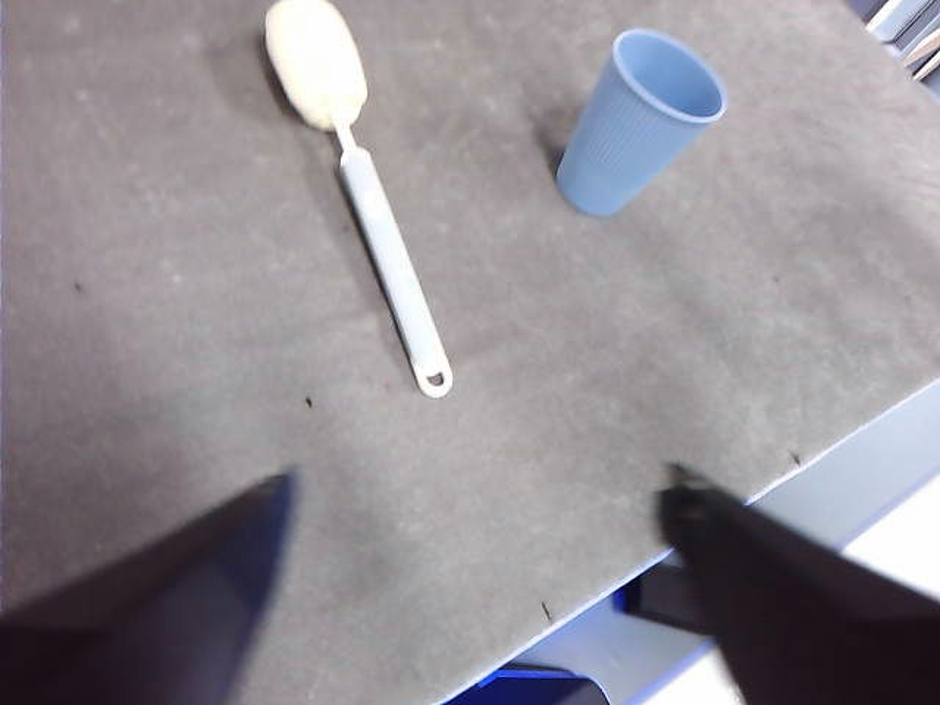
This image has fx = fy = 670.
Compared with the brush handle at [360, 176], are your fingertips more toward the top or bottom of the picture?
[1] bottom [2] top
1
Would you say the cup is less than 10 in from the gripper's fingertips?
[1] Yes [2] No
2
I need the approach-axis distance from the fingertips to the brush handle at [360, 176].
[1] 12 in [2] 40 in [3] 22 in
1
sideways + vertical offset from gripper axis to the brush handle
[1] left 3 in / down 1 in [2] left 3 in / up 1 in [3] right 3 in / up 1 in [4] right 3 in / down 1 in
2
